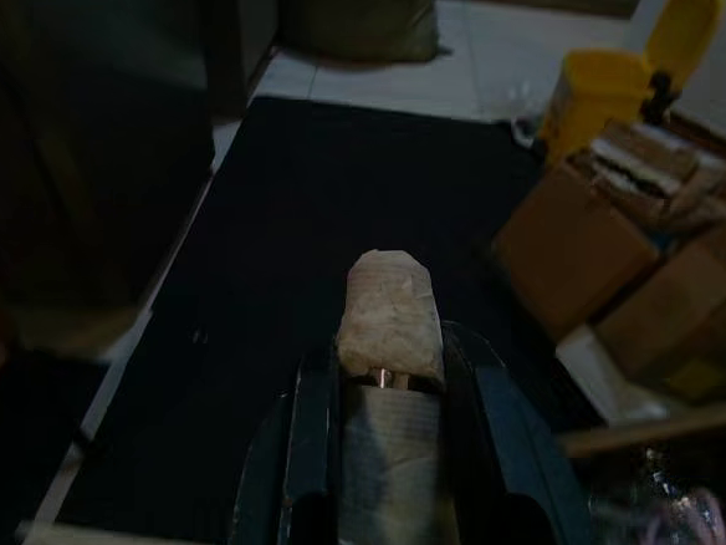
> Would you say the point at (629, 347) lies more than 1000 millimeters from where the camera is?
No.
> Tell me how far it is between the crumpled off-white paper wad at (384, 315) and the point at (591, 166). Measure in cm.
Approx. 89.4 centimeters.
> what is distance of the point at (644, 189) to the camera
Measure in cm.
Approx. 82.3 centimeters.
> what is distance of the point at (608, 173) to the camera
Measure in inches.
Approx. 33.8 inches.
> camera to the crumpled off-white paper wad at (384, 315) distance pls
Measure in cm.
Approx. 9.9 centimeters.
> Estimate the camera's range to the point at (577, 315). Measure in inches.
Approx. 34.4 inches.
